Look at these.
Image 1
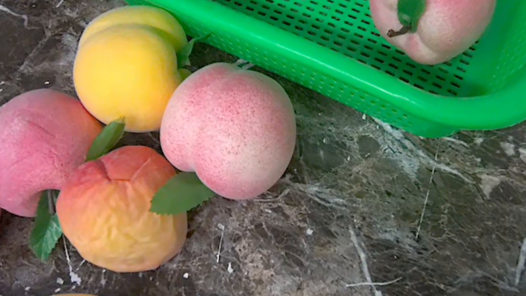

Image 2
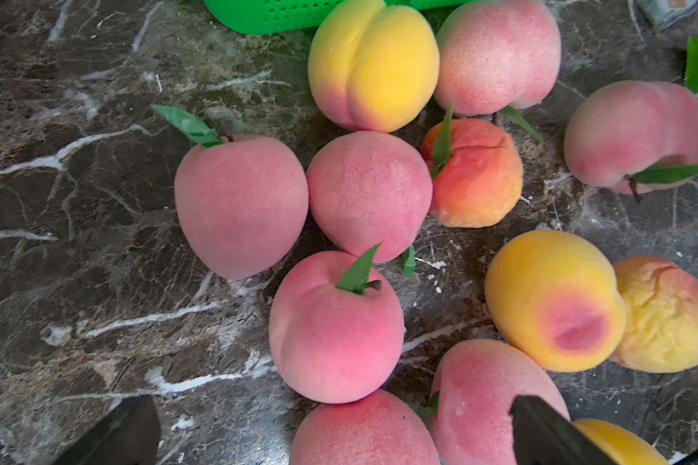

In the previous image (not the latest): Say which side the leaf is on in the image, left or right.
left
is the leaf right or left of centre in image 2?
left
